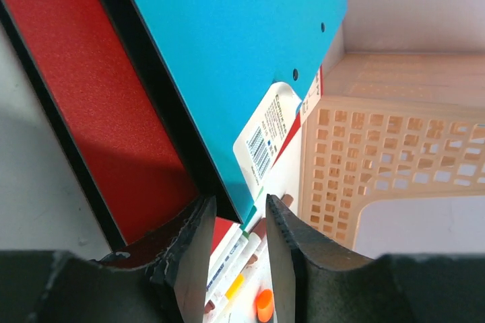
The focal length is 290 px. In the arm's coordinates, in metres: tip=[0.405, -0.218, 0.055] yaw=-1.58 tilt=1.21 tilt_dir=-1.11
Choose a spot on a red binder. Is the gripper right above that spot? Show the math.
Red binder: at (113, 134)
Going straight down, the gripper lands at: (238, 200)
Offset right in the picture ≈ -0.045 m
Offset up in the picture ≈ 0.047 m
Picture right, in the arm's axes = (cos(yaw), sin(yaw)) = (cos(-1.58), sin(-1.58)) = (-0.009, -1.000)
Picture up, in the arm's axes = (-sin(yaw), cos(yaw)) = (1.000, -0.009)
Move = offset right * picture right + offset up * picture up = -0.045 * (-0.009, -1.000) + 0.047 * (1.000, -0.009) = (0.047, 0.045) m
Goal = tip + move = (0.405, -0.218) + (0.047, 0.045) = (0.452, -0.173) m
Distance to move = sqrt(0.047^2 + 0.045^2) = 0.065 m
Lined up (within 0.02 m)? 0.065 >= 0.02, so no
